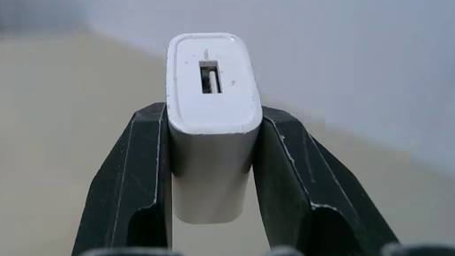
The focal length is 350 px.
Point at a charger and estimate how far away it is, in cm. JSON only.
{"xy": [214, 111], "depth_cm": 8.1}
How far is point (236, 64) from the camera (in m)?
0.09
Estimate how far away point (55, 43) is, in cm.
82.1
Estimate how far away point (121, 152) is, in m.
0.07
